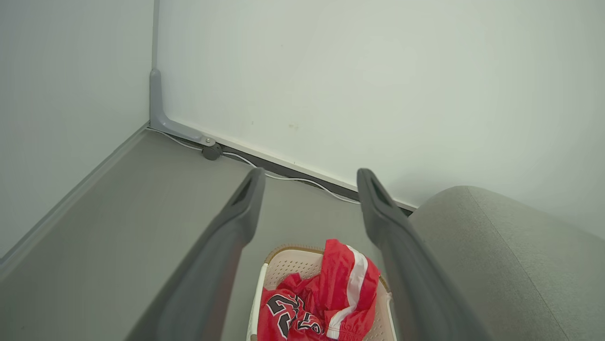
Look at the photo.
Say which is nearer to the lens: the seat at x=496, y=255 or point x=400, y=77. seat at x=496, y=255
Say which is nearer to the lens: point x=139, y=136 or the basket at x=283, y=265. basket at x=283, y=265
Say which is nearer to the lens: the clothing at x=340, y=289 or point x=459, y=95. clothing at x=340, y=289
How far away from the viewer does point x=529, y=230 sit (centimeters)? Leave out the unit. 48.4
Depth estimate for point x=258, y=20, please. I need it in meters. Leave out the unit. 0.515
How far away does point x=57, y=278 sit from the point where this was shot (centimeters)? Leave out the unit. 36.8
